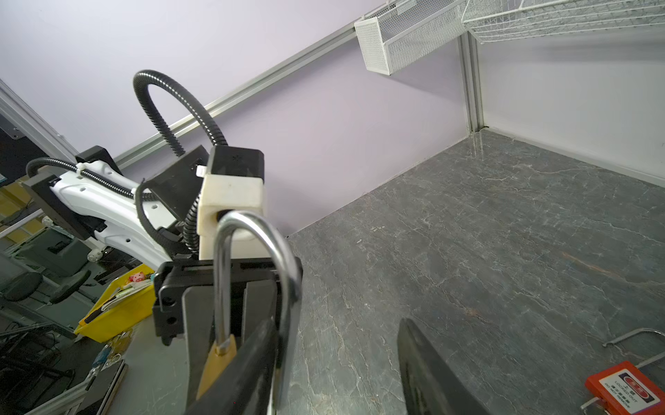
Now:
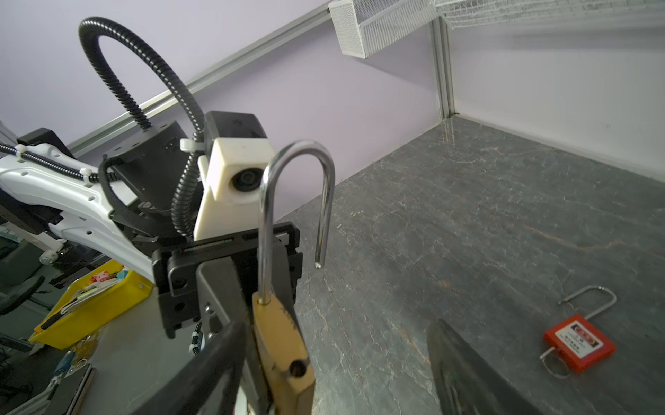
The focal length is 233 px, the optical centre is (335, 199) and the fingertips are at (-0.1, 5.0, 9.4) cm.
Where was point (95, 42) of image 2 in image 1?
[145, 88]
